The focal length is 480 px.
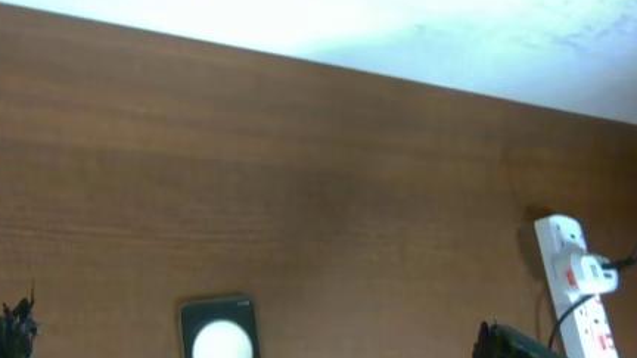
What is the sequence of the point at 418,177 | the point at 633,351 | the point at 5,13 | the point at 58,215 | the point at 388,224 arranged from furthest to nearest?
1. the point at 633,351
2. the point at 418,177
3. the point at 388,224
4. the point at 5,13
5. the point at 58,215

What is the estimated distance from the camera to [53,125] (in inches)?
17.11

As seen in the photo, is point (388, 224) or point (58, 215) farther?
point (388, 224)

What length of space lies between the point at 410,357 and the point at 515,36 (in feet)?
1.324

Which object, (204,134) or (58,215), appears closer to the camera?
(58,215)

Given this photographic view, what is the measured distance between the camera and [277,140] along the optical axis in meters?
0.548

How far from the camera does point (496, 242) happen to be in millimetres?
647

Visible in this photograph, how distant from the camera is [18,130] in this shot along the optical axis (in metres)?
0.417

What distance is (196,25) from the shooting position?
0.526 meters

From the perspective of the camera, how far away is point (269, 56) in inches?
23.06

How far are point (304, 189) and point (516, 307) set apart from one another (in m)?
0.310

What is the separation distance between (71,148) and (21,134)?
0.151 feet

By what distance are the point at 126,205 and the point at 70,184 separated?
0.179 feet

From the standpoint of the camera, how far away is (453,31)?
0.594 m

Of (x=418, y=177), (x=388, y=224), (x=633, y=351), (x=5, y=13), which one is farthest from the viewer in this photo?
(x=633, y=351)

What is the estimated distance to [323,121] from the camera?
589 mm

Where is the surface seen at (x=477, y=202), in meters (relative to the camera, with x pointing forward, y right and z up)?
(0.659, 0.206, -0.031)

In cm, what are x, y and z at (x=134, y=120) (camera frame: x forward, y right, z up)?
(47.5, -18.9, 6.1)

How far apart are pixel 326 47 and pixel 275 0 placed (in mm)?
109

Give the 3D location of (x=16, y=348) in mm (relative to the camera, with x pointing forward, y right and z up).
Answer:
(85, -57, -32)

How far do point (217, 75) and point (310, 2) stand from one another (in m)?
0.131

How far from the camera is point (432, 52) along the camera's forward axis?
629 mm
